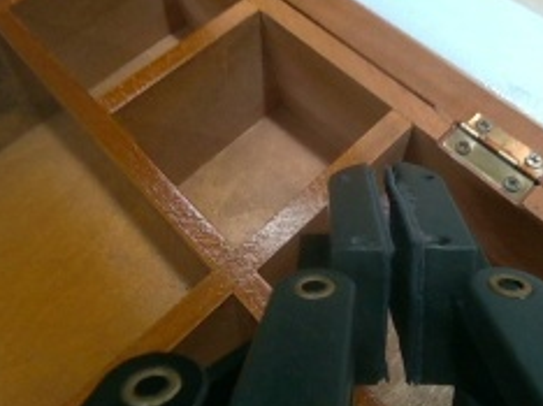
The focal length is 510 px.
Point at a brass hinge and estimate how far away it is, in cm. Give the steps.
Position in the image: (481, 147)
Endpoints: (455, 125), (536, 184)
Apparent size = sqrt((536 - 455)**2 + (184 - 125)**2) = 100 px
Real size ~ 2.5 cm
Distance = focal length * real size / apparent size = 510 * 2.5 / 100 = 12.8 cm
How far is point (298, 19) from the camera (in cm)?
15.5
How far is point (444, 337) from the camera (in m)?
0.07
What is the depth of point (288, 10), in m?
0.16
